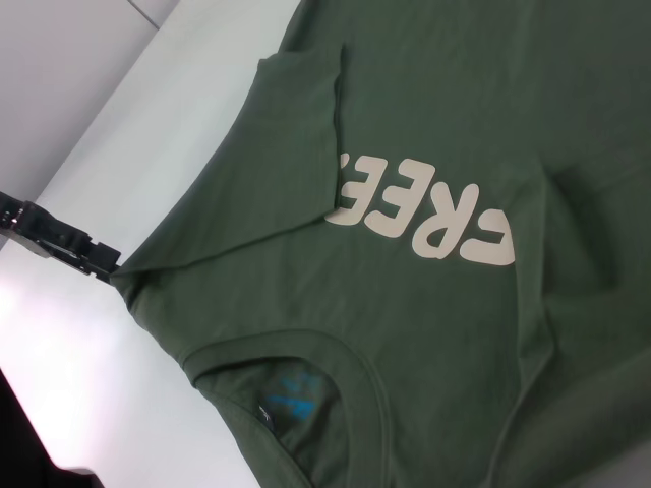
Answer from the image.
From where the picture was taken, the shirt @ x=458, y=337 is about thirty-three centimetres away.
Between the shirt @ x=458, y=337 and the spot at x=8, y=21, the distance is sixty-nine centimetres.
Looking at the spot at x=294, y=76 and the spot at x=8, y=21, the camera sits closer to the spot at x=294, y=76.
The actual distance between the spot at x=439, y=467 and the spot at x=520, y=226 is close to thirteen centimetres.
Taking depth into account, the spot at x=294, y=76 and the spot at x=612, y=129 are thirty centimetres apart.
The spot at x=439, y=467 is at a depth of thirty centimetres.
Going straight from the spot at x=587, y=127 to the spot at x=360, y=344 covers eighteen centimetres.
